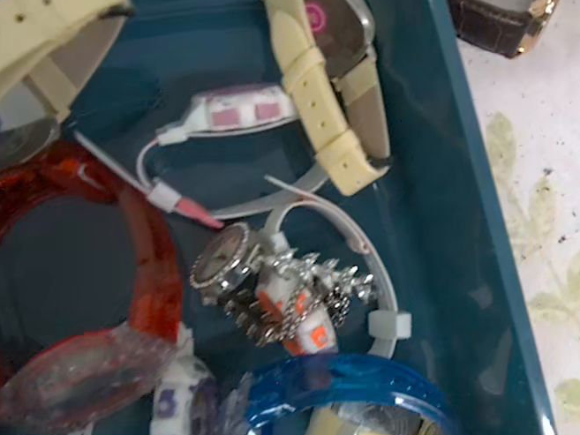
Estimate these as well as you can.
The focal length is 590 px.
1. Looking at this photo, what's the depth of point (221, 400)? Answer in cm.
21.0 cm
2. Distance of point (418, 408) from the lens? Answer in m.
0.180 m
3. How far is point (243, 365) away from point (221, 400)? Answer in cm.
1.5 cm
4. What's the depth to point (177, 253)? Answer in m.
0.223 m
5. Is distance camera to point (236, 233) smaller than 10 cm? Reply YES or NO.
NO
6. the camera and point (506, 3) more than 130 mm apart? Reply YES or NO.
YES
